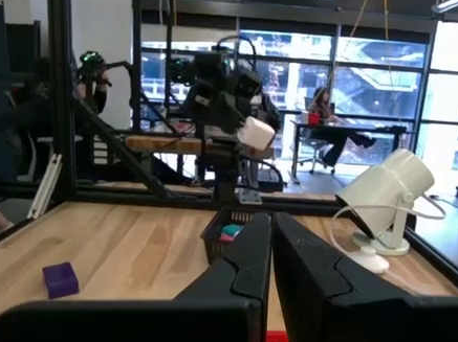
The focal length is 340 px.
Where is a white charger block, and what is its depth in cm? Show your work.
Position in the image: (257, 133)
Edges: (242, 127), (270, 141)
Apparent size = sqrt((270 - 242)^2 + (141 - 127)^2) = 31 px
Physical size: about 5.4 cm
Depth = focal length * physical size / apparent size = 340 * 5.4 / 31 = 59.2 cm
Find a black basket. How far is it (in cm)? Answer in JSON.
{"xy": [229, 217], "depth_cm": 63.7}
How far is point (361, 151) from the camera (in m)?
4.007
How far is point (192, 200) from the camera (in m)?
0.774
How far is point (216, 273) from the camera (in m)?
0.067
